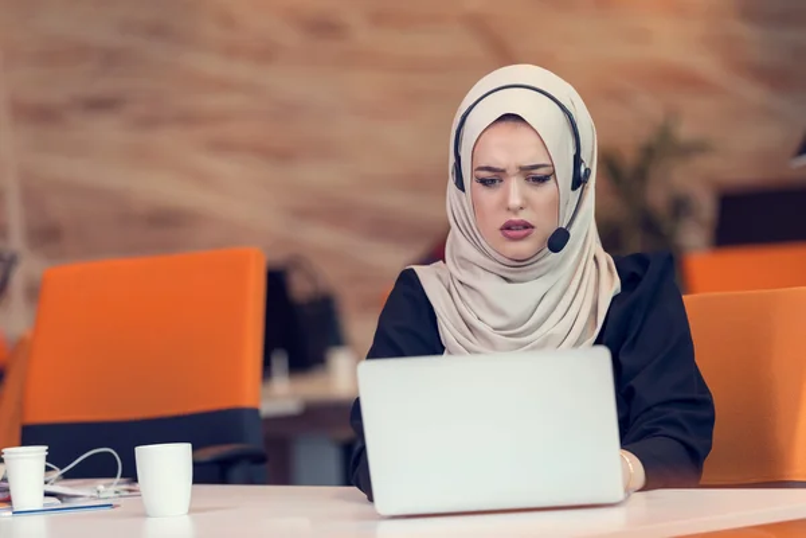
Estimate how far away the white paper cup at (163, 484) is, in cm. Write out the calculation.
Edge pixels: (163, 443), (163, 517)
Real span ≈ 10.7 cm
Apparent span = 517 - 443 = 74 px
Focal length ≈ 2750 px
Distance = focal length · real span / apparent span = 2750 · 10.7 / 74 = 397.6 cm
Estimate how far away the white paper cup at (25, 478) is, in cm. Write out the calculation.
Edge pixels: (25, 446), (25, 510)
Real span ≈ 9.8 cm
Apparent span = 510 - 446 = 64 px
Distance = focal length · real span / apparent span = 2750 · 9.8 / 64 = 421.1 cm
